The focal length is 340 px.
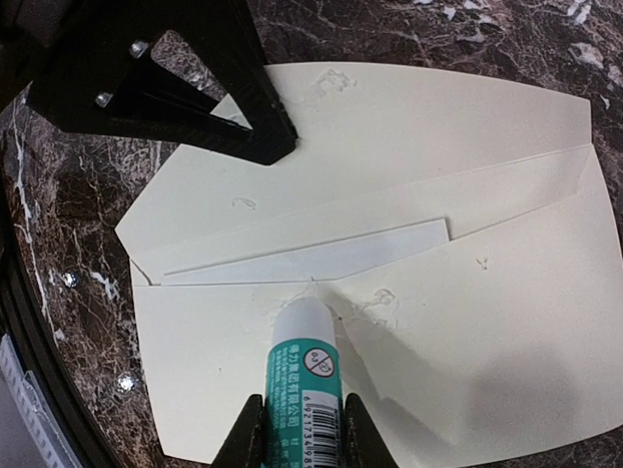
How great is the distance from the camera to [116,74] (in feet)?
0.24

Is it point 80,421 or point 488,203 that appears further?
point 80,421

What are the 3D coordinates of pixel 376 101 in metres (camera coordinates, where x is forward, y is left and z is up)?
(0.109, -0.022, 0.045)

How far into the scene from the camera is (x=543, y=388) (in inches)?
3.80

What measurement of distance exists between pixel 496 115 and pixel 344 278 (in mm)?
83

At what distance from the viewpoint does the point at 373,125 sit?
113 mm

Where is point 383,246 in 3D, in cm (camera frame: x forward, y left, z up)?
(12.2, -2.6, -0.4)

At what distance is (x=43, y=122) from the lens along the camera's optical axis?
22.2cm

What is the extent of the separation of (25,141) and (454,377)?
367mm

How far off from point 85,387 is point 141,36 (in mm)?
213

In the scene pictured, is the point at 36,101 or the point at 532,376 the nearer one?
the point at 36,101

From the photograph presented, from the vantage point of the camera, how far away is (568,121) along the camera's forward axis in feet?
0.33

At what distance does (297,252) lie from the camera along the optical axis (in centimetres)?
13.2

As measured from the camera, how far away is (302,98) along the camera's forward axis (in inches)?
4.24

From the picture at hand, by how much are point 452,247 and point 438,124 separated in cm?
4.3

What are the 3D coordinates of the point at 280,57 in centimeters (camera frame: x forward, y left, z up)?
(14.4, 1.4, 8.1)

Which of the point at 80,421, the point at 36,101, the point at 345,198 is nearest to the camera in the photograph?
the point at 36,101

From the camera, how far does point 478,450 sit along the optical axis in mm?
102

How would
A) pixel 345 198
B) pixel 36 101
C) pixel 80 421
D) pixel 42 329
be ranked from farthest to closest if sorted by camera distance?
pixel 42 329 > pixel 80 421 > pixel 345 198 > pixel 36 101

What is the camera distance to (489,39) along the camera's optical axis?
11.3 cm

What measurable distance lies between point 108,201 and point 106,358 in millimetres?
92

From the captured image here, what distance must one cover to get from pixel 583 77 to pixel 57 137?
0.33m

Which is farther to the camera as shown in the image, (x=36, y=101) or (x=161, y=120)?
(x=161, y=120)
